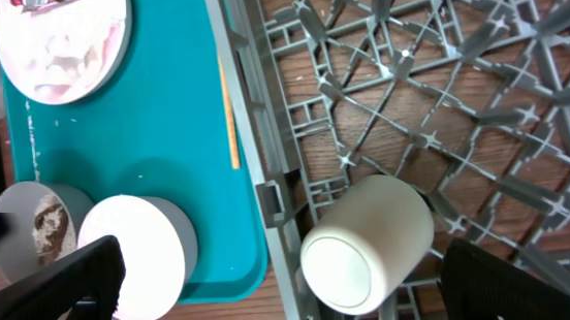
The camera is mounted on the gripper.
From the camera's view, which side of the cup at (368,243) should you push, left or right, to slide it away from the white paper scrap at (62,52)? Format: JSON
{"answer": "left"}
An arm moving in from the image's left side grabs the first object it reaches horizontally. Which is it, the white paper scrap at (62,52) or the cup at (368,243)? Format: JSON
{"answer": "the white paper scrap"}
